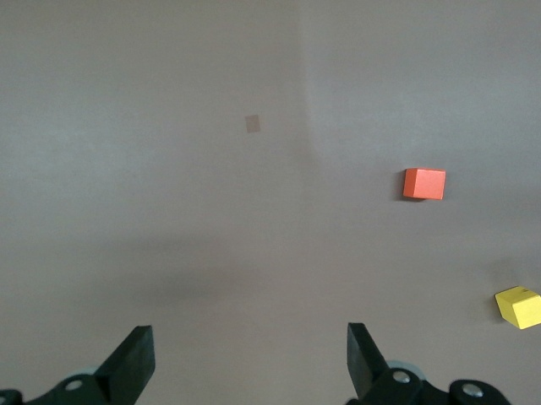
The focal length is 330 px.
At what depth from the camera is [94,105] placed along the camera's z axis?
1.900 feet

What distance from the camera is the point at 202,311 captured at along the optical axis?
2.015ft

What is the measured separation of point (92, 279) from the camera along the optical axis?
2.008ft

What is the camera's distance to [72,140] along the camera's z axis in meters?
0.586

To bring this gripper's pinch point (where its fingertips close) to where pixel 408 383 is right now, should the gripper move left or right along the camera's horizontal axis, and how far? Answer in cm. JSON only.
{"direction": "right", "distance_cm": 5.2}

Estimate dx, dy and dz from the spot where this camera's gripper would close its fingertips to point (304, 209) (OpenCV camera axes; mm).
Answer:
(67, -56, 428)

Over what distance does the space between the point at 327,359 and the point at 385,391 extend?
1.895 feet

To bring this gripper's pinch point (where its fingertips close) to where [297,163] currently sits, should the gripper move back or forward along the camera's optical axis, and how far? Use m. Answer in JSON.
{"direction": "forward", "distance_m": 0.419}

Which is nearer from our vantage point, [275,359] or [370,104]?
[370,104]

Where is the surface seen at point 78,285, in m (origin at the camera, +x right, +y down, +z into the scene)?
(-0.368, 0.150, 0.614)

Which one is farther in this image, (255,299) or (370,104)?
(255,299)

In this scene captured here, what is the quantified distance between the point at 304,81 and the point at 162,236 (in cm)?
37.7

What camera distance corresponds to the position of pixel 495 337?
2.001 feet

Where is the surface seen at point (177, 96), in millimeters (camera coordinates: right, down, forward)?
(-168, -194, 575)

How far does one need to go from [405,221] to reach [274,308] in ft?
0.947

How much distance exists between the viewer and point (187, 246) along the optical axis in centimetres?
60.2

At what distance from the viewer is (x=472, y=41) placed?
55.7 cm

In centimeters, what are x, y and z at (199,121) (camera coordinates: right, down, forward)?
(-13.0, -14.9, 57.9)

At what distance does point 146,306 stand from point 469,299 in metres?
0.604

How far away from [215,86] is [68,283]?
45.9 centimetres

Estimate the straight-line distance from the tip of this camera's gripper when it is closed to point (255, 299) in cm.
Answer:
46.1

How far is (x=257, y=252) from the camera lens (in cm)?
60.1

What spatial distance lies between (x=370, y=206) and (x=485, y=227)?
0.214m

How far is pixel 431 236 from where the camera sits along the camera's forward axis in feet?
1.946
